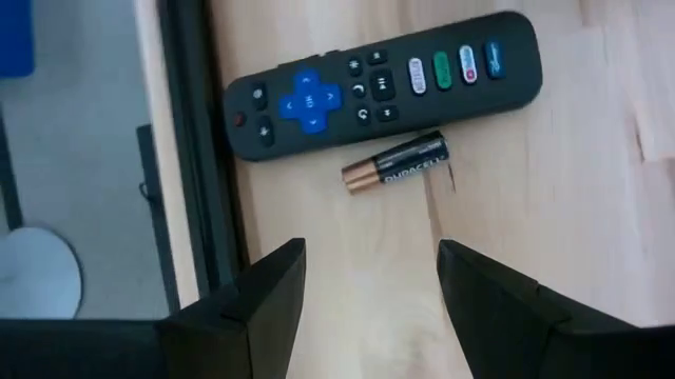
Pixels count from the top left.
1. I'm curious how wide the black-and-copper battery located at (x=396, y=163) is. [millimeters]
Approximately 13 mm
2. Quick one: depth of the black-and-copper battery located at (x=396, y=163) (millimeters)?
Approximately 151 mm
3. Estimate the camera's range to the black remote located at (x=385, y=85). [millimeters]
Approximately 143 mm
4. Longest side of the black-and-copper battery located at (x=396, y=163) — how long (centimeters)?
Approximately 4.8 cm
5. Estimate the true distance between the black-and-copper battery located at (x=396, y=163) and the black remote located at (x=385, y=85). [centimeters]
Approximately 3.4 cm
